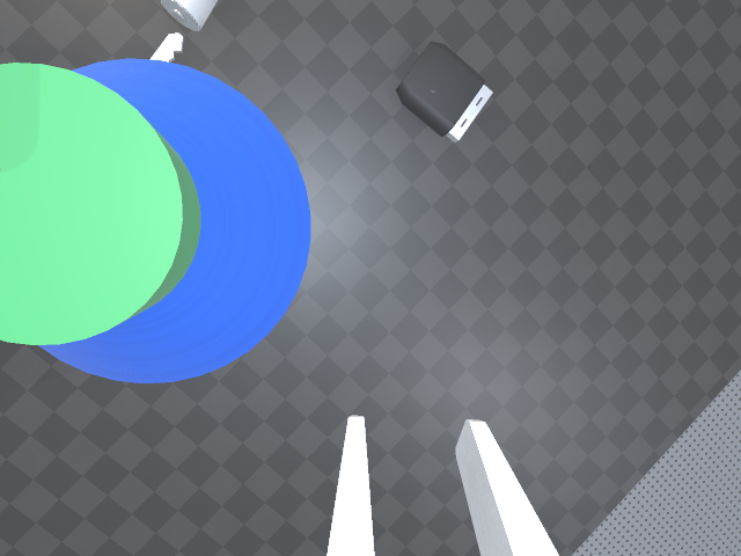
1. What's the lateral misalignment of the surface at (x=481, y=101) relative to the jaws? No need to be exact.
right: 5 cm
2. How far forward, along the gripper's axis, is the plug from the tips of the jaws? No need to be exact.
~13 cm
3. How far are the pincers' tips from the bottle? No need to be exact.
~9 cm
